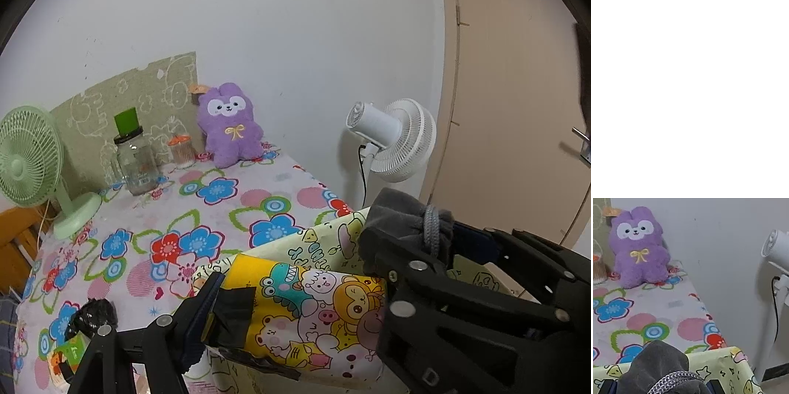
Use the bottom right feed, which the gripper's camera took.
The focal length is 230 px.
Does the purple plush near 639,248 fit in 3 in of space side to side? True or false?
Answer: False
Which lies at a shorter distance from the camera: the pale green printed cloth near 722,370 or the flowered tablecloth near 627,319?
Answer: The pale green printed cloth
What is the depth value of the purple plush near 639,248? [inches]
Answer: 19.7 in
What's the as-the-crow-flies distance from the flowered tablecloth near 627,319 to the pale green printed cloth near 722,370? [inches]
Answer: 10.4 in
